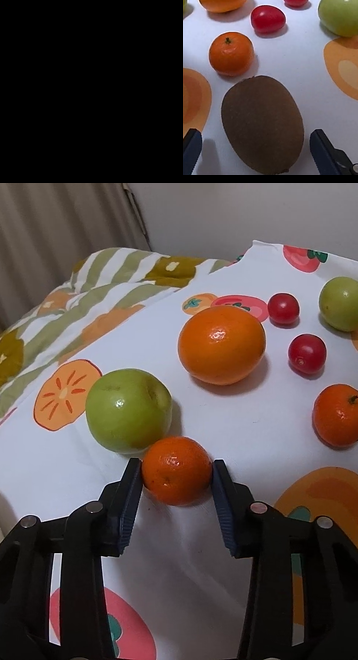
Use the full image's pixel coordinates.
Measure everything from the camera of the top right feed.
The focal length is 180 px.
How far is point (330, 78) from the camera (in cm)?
14.8
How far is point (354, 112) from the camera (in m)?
0.130
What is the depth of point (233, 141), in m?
0.104
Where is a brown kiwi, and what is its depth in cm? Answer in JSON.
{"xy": [262, 124], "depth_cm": 9.7}
